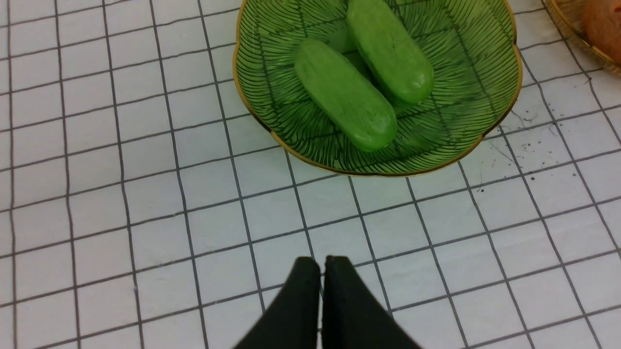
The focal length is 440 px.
the green plate at (465, 120) distance from lens = 38 cm
the spot at (478, 20)–the green plate at (465, 120) distance = 10 cm
distance camera to the spot at (478, 20) = 41 cm
true distance the spot at (607, 115) to the spot at (303, 46) = 28 cm
the spot at (89, 162) distance from lens = 39 cm
the spot at (303, 46) depth = 38 cm
the spot at (607, 115) camera distance = 39 cm
